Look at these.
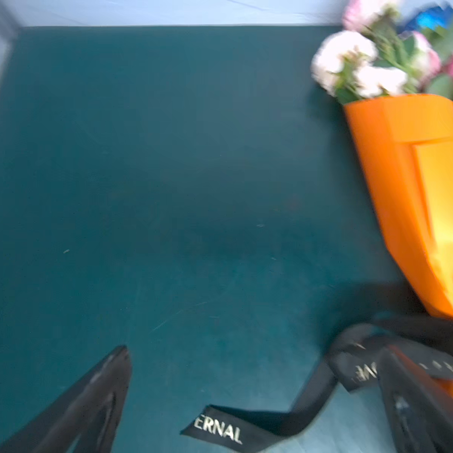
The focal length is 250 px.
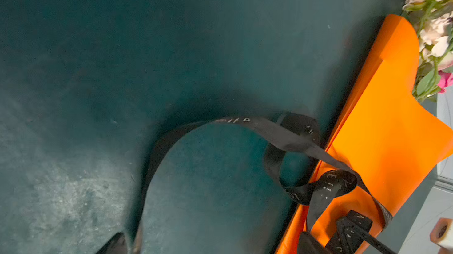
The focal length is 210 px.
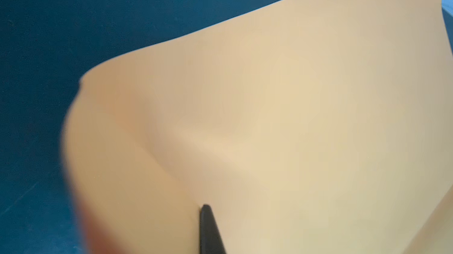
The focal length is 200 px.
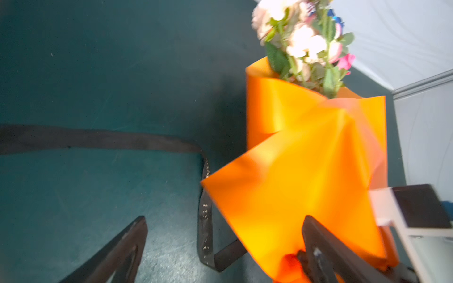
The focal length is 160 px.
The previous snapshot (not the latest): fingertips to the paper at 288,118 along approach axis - 8.3 centimeters
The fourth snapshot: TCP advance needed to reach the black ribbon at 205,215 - 12.5 centimeters
